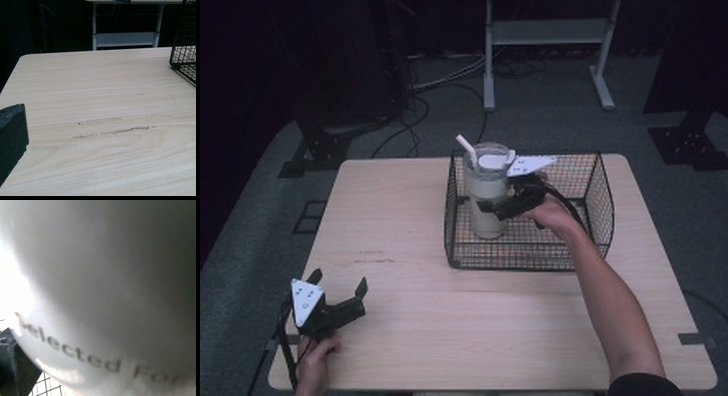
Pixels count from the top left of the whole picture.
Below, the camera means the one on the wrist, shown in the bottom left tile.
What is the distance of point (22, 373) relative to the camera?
72 mm

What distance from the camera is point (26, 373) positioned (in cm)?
7.5

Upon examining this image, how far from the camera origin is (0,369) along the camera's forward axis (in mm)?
69

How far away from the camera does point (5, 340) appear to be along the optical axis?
72mm

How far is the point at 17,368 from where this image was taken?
7.0 centimetres
